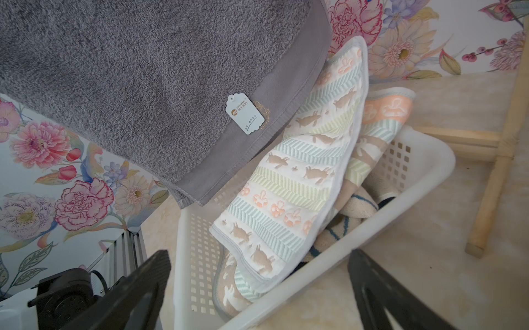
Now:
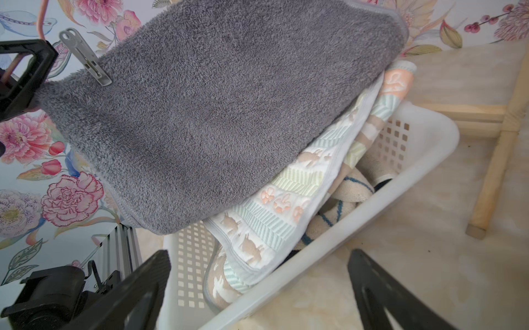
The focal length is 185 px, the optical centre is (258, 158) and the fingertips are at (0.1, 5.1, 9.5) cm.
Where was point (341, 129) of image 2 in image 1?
[344, 147]
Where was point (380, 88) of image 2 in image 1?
[382, 112]
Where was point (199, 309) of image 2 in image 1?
[210, 315]
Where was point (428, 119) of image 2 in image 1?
[427, 143]
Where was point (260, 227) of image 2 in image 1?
[272, 239]
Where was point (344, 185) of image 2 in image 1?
[351, 202]
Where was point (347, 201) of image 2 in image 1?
[353, 217]
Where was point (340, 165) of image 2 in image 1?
[342, 180]
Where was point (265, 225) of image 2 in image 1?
[276, 237]
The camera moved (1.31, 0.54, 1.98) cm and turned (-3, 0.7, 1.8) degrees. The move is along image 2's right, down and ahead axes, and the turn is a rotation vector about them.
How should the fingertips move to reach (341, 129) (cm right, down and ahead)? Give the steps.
Match in image 1: (344, 147)
Lens distortion: small
Corrected for the turn = (344, 147) rotated by (3, -0.7, -1.8) degrees = (341, 135)
Parallax in y = 135 - 129 = 6 px, too small to triangulate
Depth ≈ 20.7 cm
Right of the camera ≈ 9.3 cm
Down from the camera ≈ -3.0 cm
Offset = (right, down, depth) - fingertips = (9.3, -3.0, 20.7) - (0.1, 5.1, 9.5) = (9.2, -8.1, 11.2) cm
Would closing now pinch that exact spot? no
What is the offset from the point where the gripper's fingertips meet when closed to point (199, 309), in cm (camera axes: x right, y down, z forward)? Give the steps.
Match in image 1: (210, 315)
Lens distortion: small
Corrected for the turn = (210, 315) rotated by (3, -0.7, -1.8) degrees = (214, 301)
Parallax in x = 214 - 199 = 15 px
Pixels from centre = 214 - 258 = -44 px
Depth = (focal length × move right - pixels from centre × move ahead) / parallax = (185 × 1.31 - (-44) × 1.98) / 15 = (242.35 - (-87.12)) / 15 = 329.47 / 15 = 22.0 cm
Right of the camera ≈ -7.0 cm
Down from the camera ≈ 16.9 cm
Offset = (right, down, depth) - fingertips = (-7.0, 16.9, 22.0) - (0.1, 5.1, 9.5) = (-7.1, 11.8, 12.5) cm
Would closing now pinch that exact spot? no
